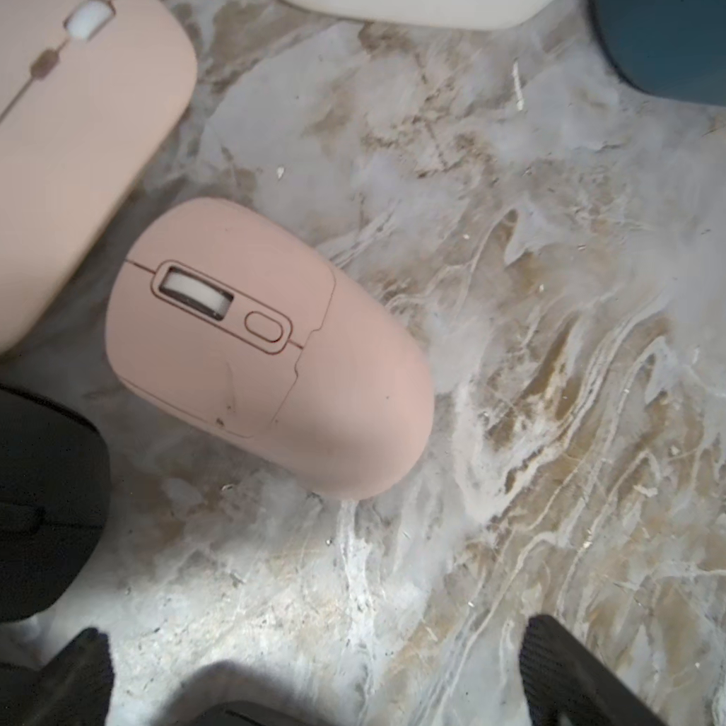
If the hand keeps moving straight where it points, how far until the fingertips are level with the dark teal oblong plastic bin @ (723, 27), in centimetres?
13 centimeters.
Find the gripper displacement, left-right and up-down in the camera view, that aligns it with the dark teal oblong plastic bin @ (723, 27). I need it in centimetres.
14 centimeters right, 12 centimeters up.
